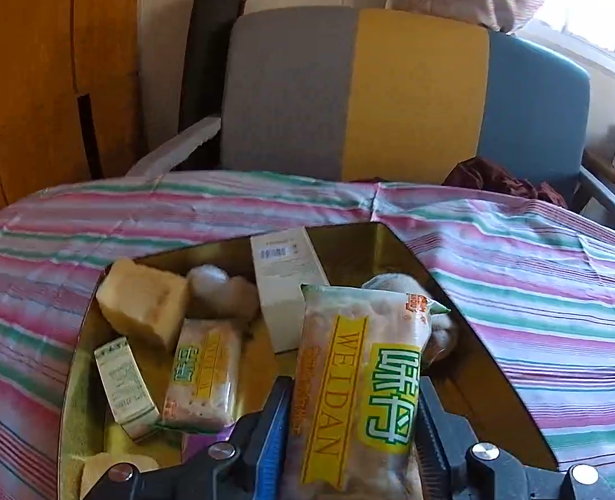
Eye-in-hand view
Would you say the spot at pixel (x=440, y=293) is behind the spot at pixel (x=259, y=120), depth-wise, from the camera's view?
Answer:
no
How far off is the spot at pixel (x=85, y=191) from the spot at pixel (x=413, y=143) in centimetres?
Answer:
80.7
Please compare the gold tray at (x=493, y=402) and the spot at pixel (x=468, y=393) and say which is nearer to the camera. It may not be in the frame, in which case answer n/a.
Answer:
gold tray at (x=493, y=402)
